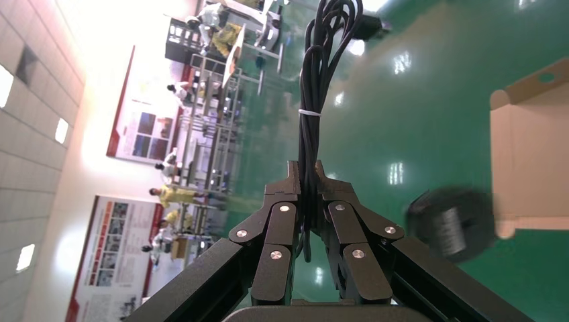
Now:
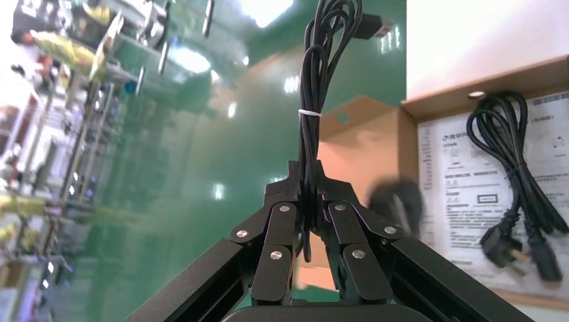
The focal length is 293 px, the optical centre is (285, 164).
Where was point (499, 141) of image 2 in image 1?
out of view
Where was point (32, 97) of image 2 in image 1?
[180, 109]
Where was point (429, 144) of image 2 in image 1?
out of view
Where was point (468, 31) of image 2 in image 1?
out of view
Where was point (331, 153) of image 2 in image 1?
[528, 114]
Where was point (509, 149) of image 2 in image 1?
out of view
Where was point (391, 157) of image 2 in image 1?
out of view
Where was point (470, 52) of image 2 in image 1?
out of view
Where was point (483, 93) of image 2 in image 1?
out of view
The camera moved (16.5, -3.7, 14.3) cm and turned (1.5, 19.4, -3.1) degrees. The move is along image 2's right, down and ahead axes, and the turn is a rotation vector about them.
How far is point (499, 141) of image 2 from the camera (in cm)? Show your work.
Match in image 1: out of view, so can't triangulate
Depth ~ 34.1 cm
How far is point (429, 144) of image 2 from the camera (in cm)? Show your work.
Match in image 1: out of view, so can't triangulate
Depth ~ 41.6 cm
